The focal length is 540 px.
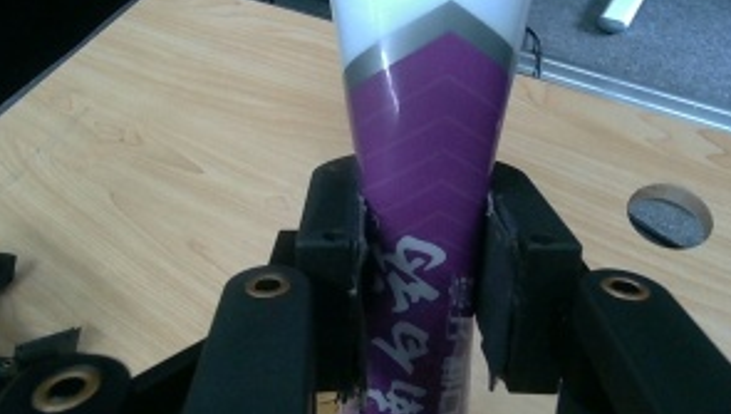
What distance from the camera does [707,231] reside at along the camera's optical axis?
34.4 centimetres

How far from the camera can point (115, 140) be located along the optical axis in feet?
1.504

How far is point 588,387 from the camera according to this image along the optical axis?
73mm

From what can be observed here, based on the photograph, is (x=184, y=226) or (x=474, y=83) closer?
(x=474, y=83)

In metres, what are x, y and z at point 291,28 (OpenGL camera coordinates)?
(-0.072, 0.174, -0.514)

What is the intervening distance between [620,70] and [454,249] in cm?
130.2

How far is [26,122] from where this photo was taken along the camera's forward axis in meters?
0.488

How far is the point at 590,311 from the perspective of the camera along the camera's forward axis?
70 millimetres

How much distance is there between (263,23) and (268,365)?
513 millimetres

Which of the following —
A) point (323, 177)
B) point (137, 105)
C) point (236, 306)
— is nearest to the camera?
point (236, 306)

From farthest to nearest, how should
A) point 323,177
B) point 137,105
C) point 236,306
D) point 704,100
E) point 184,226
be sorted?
point 704,100, point 137,105, point 184,226, point 323,177, point 236,306

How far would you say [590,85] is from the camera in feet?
3.932

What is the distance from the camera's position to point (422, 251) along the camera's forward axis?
8.8cm

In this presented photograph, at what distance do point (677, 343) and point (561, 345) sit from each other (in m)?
0.020

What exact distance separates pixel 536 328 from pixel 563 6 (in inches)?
58.27

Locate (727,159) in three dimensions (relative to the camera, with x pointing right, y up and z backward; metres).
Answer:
(0.246, 0.032, -0.365)

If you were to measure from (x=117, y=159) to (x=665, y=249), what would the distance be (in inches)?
16.26

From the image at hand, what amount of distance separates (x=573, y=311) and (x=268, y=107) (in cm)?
40.7

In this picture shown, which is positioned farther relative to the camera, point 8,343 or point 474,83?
point 8,343

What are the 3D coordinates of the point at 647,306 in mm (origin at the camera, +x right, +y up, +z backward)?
(36, -12, -69)

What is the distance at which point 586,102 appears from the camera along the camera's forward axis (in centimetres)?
40.9

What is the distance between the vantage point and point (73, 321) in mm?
365

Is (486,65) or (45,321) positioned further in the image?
(45,321)
